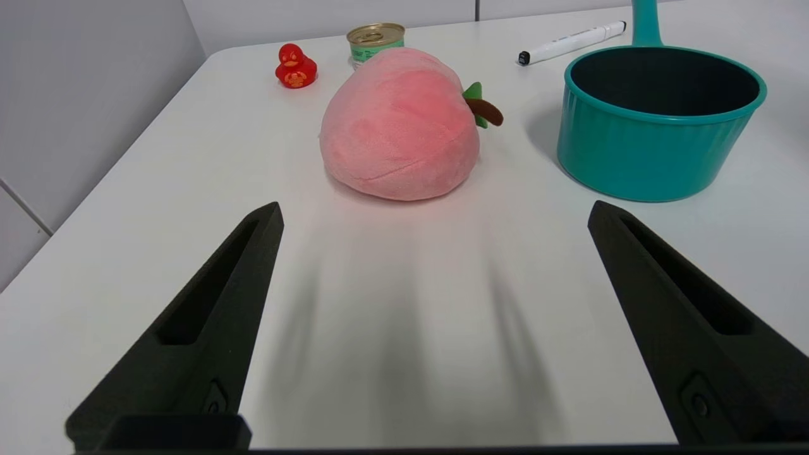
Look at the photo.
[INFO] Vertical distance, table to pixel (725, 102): 4 centimetres.
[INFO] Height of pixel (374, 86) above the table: 8 centimetres.
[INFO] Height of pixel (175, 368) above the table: 12 centimetres.
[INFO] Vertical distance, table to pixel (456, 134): 5 centimetres.
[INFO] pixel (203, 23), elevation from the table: 3 centimetres.
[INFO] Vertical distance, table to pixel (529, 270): 0 centimetres.
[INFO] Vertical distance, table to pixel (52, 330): 0 centimetres.
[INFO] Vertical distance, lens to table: 17 centimetres.
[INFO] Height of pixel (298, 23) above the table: 2 centimetres.
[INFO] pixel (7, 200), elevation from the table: 3 centimetres.
